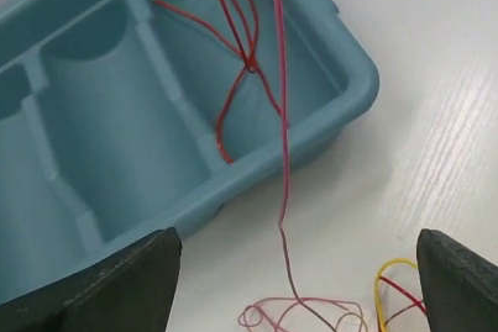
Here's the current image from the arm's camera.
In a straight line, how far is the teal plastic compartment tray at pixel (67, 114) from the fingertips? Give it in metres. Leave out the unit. 0.382
